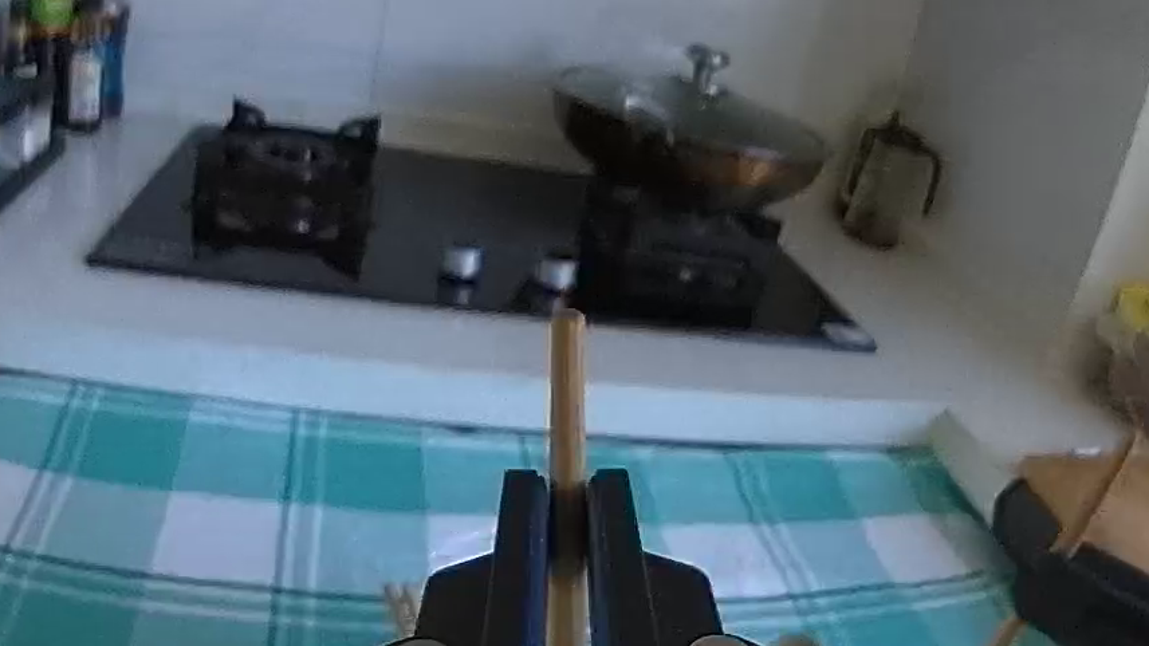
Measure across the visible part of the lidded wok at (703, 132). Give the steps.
True span ≈ 28.7 cm
Endpoints: (563, 76), (816, 177)
Span in pixels = √((816 − 563)² + (177 − 76)²) = 272 px
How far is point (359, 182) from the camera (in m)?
0.82
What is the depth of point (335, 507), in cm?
52.2
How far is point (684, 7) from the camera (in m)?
1.09
